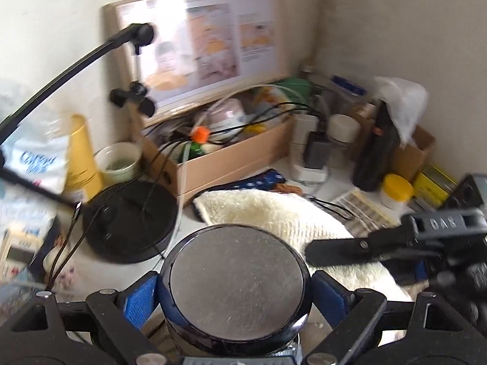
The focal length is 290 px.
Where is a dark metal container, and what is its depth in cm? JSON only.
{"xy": [238, 283], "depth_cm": 12.8}
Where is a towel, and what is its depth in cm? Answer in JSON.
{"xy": [278, 211], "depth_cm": 20.4}
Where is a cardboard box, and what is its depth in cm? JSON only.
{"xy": [232, 157], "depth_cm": 49.9}
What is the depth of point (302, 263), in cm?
13.8
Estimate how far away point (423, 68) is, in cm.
51.0
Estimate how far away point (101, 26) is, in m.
0.370
